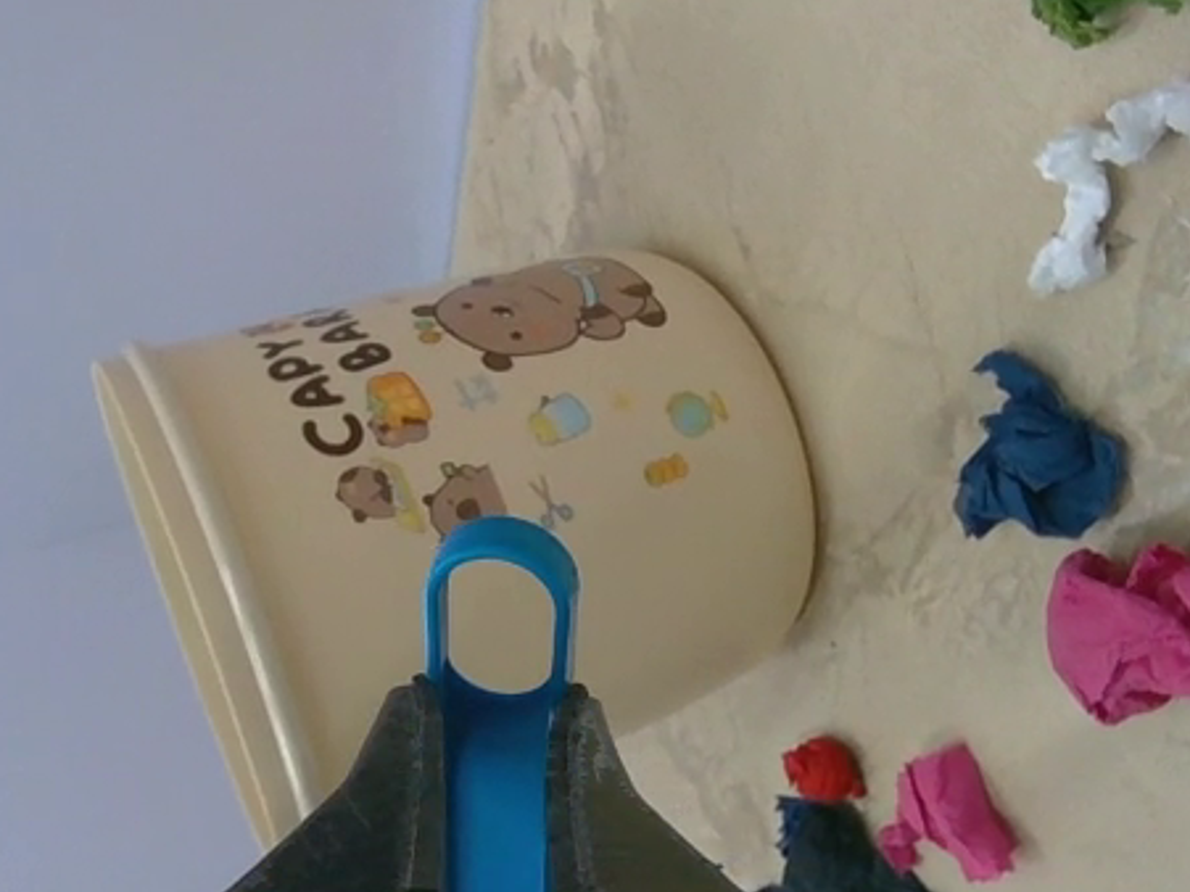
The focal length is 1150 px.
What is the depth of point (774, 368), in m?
0.463
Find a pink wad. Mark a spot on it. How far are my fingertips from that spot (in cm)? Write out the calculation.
Where the fingertips would meet: at (499, 786), depth ≈ 14.8 cm
Pink wad: at (1157, 639), depth ≈ 28.8 cm
Forward = object depth - fingertip depth = 28.8 - 14.8 = 14.0 cm
Right of the fingertips ≈ 16.5 cm
Down from the fingertips ≈ -1.2 cm
Total distance = sqrt(forward^2 + right^2 + down^2) = sqrt(14.0^2 + 16.5^2 + (-1.2)^2) = 21.7 cm
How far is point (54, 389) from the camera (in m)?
0.747
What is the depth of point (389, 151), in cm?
69.0
